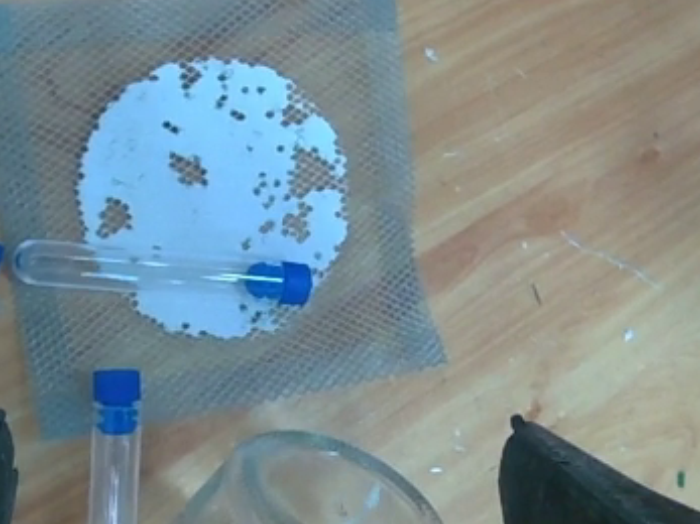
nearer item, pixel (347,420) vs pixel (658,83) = pixel (347,420)
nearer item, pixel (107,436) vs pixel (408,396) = pixel (107,436)
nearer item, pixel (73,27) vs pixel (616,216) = pixel (73,27)
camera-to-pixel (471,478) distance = 285 millimetres
